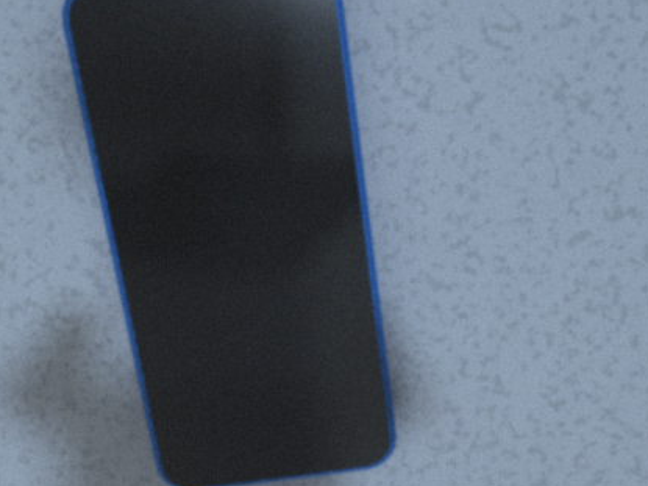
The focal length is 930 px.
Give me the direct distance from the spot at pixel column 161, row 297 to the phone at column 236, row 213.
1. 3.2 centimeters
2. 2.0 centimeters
1
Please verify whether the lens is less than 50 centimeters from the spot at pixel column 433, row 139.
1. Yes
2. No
1
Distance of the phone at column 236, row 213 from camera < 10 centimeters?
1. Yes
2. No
2
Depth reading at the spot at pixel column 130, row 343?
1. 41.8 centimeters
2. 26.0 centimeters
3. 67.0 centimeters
2
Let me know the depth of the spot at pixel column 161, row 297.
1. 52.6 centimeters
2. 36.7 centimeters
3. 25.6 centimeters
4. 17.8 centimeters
3
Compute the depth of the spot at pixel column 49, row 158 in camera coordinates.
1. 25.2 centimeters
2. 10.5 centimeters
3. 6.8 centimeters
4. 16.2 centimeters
1
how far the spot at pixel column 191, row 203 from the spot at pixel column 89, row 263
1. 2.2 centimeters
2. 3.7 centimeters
2
